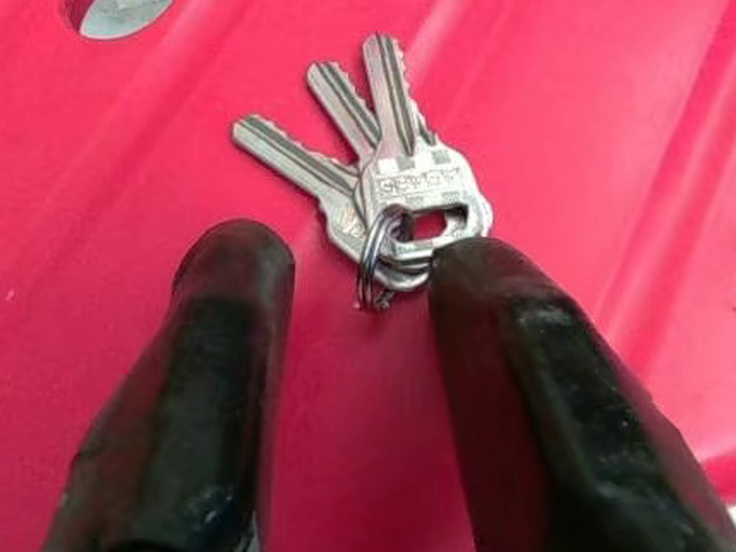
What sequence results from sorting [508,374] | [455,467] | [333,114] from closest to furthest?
[508,374]
[455,467]
[333,114]

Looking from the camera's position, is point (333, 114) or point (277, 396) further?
point (333, 114)

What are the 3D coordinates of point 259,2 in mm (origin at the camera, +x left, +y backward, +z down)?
(22, -133, -55)

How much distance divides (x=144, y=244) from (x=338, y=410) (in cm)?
4.5

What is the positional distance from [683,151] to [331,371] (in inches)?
2.73

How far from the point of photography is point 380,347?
110mm

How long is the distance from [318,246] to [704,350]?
0.204ft

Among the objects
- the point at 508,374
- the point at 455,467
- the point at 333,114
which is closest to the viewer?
the point at 508,374

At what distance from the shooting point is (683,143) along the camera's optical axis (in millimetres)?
118

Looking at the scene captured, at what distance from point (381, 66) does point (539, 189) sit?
0.117 ft

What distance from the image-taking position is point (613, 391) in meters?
0.063

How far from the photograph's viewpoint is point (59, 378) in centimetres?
11.0

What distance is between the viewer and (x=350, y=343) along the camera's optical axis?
11.0 centimetres

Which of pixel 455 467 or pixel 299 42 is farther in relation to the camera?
pixel 299 42

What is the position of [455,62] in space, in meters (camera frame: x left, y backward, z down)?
(-0.016, -0.126, -0.040)

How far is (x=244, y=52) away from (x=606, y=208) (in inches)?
2.85

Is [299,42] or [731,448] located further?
[299,42]

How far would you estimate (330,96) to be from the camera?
122mm

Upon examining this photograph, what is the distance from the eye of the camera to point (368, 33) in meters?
0.129

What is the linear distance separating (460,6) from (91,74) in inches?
2.90

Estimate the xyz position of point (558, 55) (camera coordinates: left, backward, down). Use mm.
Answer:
(-34, -125, -40)

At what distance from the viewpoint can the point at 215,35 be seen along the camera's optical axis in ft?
0.431

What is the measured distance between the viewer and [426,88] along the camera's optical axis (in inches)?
4.91
